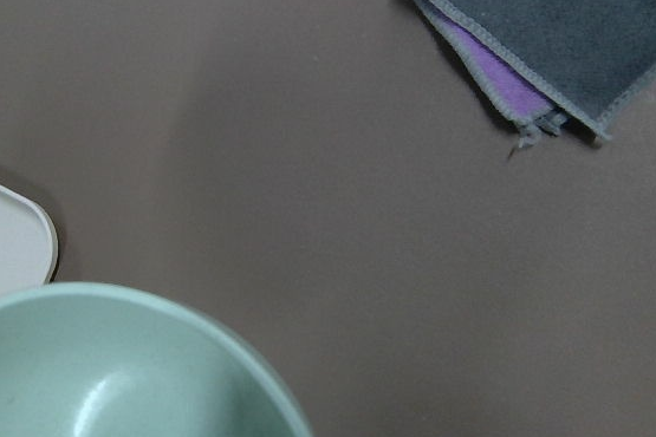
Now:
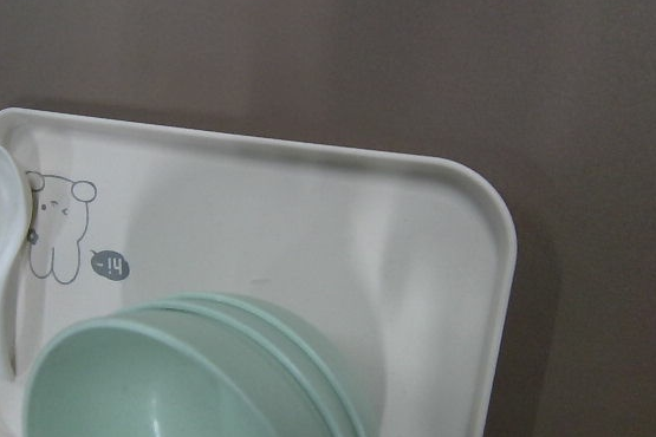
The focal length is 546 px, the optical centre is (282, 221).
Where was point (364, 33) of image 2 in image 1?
[23, 110]
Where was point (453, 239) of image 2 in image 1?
[33, 248]
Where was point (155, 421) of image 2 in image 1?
out of view
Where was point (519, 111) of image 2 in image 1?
[84, 185]
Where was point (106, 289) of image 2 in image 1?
out of view
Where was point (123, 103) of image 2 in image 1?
out of view
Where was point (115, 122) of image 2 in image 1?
out of view
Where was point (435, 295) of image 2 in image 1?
[16, 280]
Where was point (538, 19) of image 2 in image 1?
[105, 137]
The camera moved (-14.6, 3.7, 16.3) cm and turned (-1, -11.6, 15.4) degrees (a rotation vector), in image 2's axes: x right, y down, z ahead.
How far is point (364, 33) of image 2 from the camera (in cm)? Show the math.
In image 1: (23, 110)
Lens distortion: small
Corrected for the turn = (23, 110) rotated by (1, 11.6, -15.4) degrees = (127, 162)
Disparity in x = 127 - 364 = -237 px
Pixels from centre = 127 - 282 = -155 px
Depth = (focal length * move right - pixels from centre * move ahead) / disparity = (546 * (-14.6) - (-155) * 16.3) / (-237) = (-7971.6 - (-2526.5)) / (-237) = -5445.1 / (-237) = 23.0 cm
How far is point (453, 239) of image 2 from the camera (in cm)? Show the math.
In image 1: (33, 248)
Lens distortion: small
Corrected for the turn = (33, 248) rotated by (1, 11.6, -15.4) degrees = (169, 284)
Disparity in x = 169 - 453 = -284 px
Pixels from centre = 169 - 282 = -113 px
Depth = (focal length * move right - pixels from centre * move ahead) / disparity = (546 * (-14.6) - (-113) * 16.3) / (-284) = (-7971.6 - (-1841.9)) / (-284) = -6129.7 / (-284) = 21.6 cm
